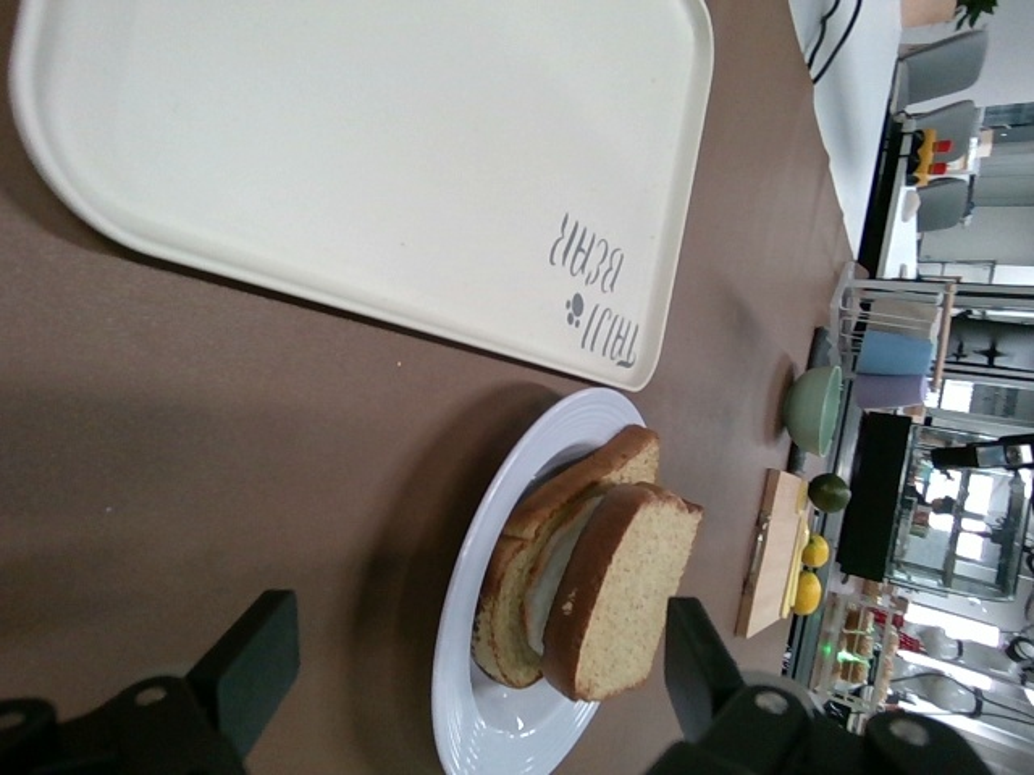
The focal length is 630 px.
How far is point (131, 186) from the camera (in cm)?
16.0
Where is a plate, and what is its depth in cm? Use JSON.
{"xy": [493, 727], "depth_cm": 30.6}
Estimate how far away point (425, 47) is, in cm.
23.6
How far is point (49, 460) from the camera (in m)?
0.156
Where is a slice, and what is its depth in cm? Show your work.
Position in the image: (605, 628)
Opposite edges: (580, 699), (651, 488)
Span in pixels = √((651 − 580)² + (699 − 488)²) = 223 px
Real span ≈ 10.1 cm
Distance = focal length × real span ÷ span in pixels = 630 × 10.1 ÷ 223 = 28.5 cm
